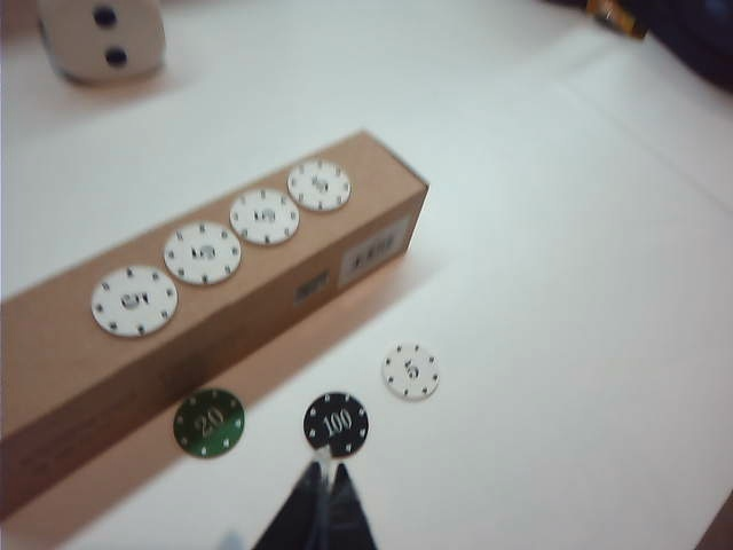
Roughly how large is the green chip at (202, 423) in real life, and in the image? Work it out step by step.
Actual span ≈ 3.9 cm
Endpoints: (173, 423), (244, 423)
Span in the image = 244 − 173 = 71 px
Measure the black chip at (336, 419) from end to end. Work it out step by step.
Actual span ≈ 3.7 cm
Endpoints: (336, 393), (336, 457)
Span in the image = 457 − 393 = 64 px
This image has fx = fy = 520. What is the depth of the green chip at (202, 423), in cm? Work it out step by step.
Distance from the camera = focal length × actual span ÷ span in the image = 520 × 3.9 ÷ 71 = 28.6 cm
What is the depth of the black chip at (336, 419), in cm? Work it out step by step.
Distance from the camera = focal length × actual span ÷ span in the image = 520 × 3.7 ÷ 64 = 30.1 cm
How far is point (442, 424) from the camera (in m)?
0.323
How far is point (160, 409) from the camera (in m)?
0.291
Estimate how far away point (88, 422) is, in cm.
24.9
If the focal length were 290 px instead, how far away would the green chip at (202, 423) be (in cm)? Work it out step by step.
Distance from the camera = focal length × actual span ÷ span in the image = 290 × 3.9 ÷ 71 = 15.9 cm
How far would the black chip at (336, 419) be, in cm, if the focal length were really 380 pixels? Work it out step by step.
Distance from the camera = focal length × actual span ÷ span in the image = 380 × 3.7 ÷ 64 = 22.0 cm
